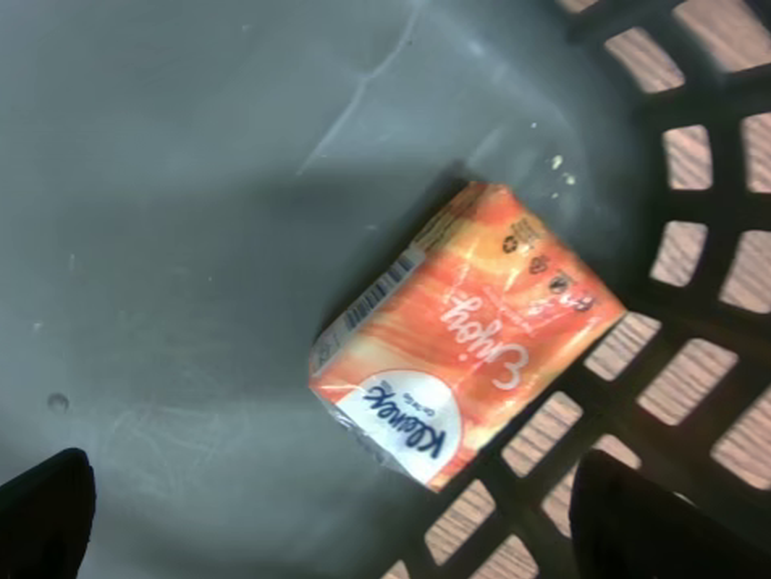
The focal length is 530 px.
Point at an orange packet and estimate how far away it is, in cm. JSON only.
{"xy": [391, 380], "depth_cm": 15.8}
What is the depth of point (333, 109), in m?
0.162
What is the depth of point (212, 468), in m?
0.188
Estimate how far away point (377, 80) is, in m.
0.161
